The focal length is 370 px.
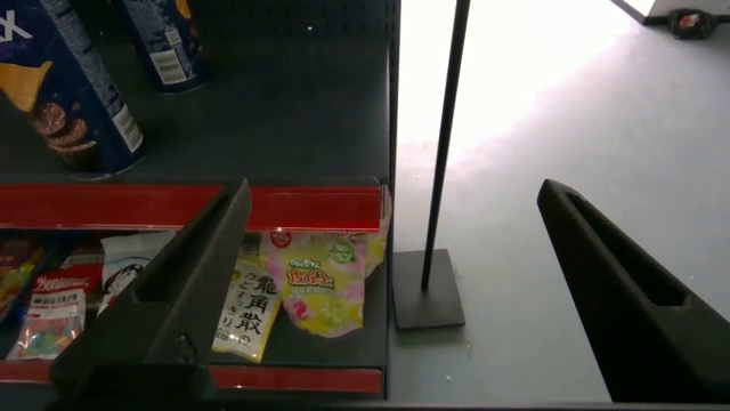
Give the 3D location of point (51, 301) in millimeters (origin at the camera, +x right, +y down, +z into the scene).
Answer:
(-551, 170, 658)

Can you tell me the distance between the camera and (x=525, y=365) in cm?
113.9

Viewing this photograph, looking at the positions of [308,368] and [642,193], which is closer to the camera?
[308,368]

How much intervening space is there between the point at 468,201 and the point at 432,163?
0.814 feet

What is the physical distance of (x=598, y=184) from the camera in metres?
1.64

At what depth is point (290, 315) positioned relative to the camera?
643mm

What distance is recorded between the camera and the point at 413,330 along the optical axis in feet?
3.90

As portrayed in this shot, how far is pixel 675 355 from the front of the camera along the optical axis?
6.7 cm

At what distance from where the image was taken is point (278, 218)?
1.018ft

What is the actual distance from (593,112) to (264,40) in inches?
77.95

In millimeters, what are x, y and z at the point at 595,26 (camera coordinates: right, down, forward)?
(1574, -1215, 2543)

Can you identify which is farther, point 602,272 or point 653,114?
point 653,114

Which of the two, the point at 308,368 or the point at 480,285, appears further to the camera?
the point at 480,285

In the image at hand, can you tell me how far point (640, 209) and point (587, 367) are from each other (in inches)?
31.15

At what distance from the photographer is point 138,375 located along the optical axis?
0.200 feet

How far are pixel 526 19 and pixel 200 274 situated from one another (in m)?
3.08

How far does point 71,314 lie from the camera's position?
0.65 meters

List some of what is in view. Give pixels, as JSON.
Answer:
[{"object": "sign stand", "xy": [443, 148]}]
